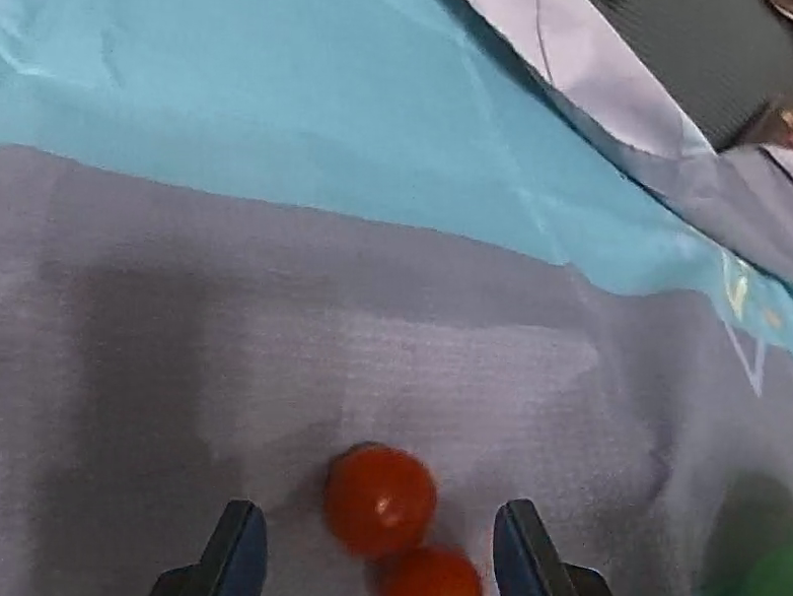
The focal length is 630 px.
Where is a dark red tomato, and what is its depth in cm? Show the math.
Position in the image: (379, 489)
Endpoints: (364, 558), (392, 448)
Size in the image = √((392 - 364)² + (558 - 448)²) = 114 px
Real size ≈ 3.1 cm
Depth = focal length · real size / size in the image = 630 · 3.1 / 114 = 17.1 cm
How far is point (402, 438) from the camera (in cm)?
19.1
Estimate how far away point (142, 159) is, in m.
0.198
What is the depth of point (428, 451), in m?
0.196
